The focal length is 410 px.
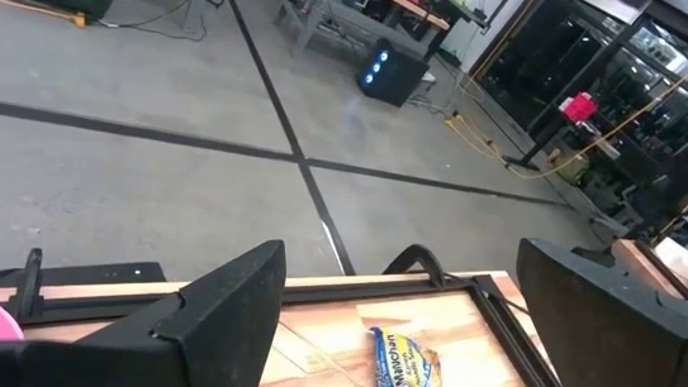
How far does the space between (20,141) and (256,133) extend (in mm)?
1119

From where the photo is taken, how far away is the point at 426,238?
259.0 cm

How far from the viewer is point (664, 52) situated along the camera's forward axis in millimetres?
3987

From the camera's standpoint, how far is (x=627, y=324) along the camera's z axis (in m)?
0.07

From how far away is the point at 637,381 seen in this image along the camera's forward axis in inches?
2.53

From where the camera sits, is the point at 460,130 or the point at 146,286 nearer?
the point at 146,286

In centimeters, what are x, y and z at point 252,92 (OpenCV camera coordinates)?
(-61.2, -68.2, 280.4)

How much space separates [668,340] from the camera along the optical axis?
0.06 m

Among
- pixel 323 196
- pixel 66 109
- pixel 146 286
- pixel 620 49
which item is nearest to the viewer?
pixel 146 286

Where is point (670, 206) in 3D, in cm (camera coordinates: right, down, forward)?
(313.3, 12.9, 368.9)

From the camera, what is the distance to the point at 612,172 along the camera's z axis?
431.9 cm

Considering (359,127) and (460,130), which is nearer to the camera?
(359,127)

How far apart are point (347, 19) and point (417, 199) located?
1.73 meters

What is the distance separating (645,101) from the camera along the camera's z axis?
405.3 cm

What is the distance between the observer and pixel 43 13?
7.440 feet

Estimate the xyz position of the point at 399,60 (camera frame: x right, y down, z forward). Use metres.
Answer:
(0.512, -1.219, 3.685)

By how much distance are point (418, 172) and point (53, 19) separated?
2485 mm

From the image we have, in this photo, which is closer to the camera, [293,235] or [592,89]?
[293,235]

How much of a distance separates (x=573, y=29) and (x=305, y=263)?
4724mm

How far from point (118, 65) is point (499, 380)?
240.0 centimetres

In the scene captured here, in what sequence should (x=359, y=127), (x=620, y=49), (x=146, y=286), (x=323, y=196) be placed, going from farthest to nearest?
(x=620, y=49) > (x=359, y=127) > (x=323, y=196) > (x=146, y=286)

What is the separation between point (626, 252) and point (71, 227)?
2.20 m

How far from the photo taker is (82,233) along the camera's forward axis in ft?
4.85
